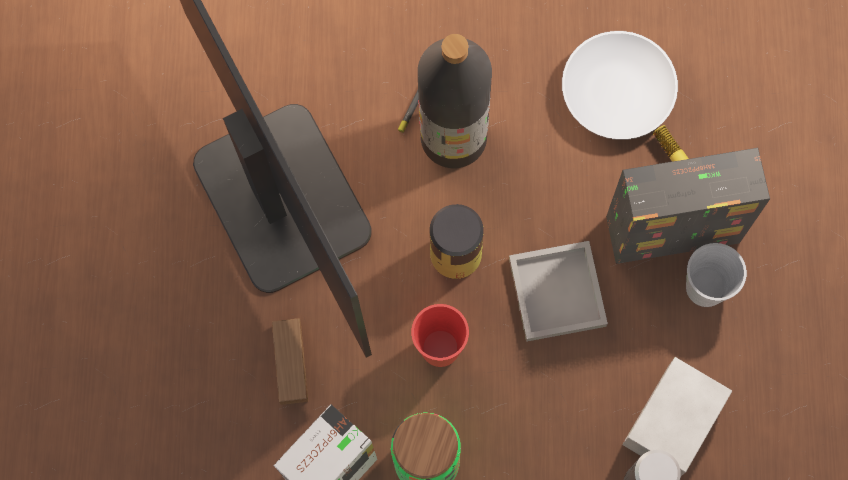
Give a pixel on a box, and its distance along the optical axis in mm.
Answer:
(678,414), 1893 mm

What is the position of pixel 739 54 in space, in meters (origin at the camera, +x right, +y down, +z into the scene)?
(0.421, -0.248, 2.083)

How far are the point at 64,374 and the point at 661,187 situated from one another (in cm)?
78.6

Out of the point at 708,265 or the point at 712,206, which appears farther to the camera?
the point at 708,265

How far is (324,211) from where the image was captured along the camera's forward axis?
79.63 inches

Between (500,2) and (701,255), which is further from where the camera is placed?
(500,2)

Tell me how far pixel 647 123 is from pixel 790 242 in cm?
24.0

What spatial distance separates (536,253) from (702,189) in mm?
261

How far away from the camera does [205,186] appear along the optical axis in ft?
6.673

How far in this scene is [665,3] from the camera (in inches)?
82.81

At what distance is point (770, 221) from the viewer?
79.56 inches

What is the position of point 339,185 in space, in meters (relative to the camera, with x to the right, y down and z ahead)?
(-0.110, -0.071, 2.032)

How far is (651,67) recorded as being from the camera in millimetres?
2065

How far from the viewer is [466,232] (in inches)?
74.65

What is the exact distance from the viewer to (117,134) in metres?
2.065

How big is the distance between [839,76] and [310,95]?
2.308ft

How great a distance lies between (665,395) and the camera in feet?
6.230

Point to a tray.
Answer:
(557, 291)

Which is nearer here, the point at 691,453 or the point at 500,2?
the point at 691,453
